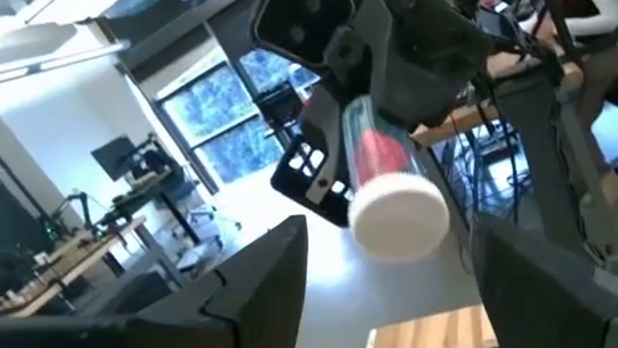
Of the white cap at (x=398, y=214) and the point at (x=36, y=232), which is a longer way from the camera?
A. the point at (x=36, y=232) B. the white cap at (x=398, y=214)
A. the point at (x=36, y=232)

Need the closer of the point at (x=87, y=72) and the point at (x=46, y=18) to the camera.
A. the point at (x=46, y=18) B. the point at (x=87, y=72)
A. the point at (x=46, y=18)

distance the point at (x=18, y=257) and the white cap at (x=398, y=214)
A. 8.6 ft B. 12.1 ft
B. 12.1 ft

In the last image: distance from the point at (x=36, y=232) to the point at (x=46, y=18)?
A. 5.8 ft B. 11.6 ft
A. 5.8 ft

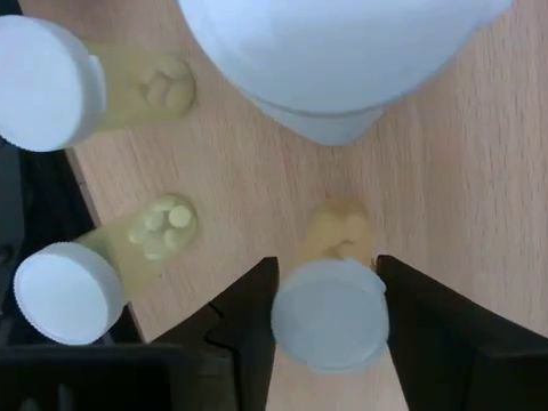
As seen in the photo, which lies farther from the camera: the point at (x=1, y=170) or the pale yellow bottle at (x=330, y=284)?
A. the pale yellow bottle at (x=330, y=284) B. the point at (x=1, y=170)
B. the point at (x=1, y=170)

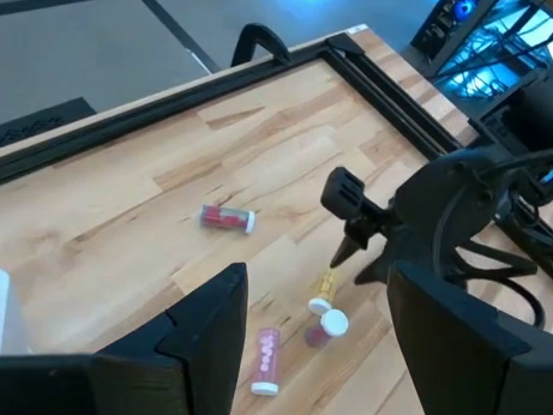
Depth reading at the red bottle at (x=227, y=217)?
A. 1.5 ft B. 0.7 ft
A. 1.5 ft

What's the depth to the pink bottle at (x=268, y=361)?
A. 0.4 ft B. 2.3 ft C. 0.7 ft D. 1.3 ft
D. 1.3 ft

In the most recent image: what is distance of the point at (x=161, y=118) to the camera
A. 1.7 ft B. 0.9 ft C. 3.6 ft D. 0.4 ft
A. 1.7 ft

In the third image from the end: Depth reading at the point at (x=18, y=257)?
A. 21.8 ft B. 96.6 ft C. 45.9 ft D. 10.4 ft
D. 10.4 ft

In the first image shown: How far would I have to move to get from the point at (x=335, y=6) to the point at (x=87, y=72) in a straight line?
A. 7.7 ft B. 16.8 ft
B. 16.8 ft

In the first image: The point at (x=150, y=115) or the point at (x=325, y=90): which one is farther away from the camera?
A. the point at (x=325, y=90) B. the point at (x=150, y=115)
B. the point at (x=150, y=115)

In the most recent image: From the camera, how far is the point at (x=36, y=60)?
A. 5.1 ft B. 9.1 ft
A. 5.1 ft

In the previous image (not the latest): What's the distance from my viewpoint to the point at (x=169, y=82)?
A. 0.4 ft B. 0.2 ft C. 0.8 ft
A. 0.4 ft

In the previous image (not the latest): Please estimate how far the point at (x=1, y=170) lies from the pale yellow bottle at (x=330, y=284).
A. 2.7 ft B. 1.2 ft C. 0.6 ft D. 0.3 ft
C. 0.6 ft

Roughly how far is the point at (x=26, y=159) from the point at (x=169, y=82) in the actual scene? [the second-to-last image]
0.3 ft

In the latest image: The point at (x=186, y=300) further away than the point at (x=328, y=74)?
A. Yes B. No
B. No

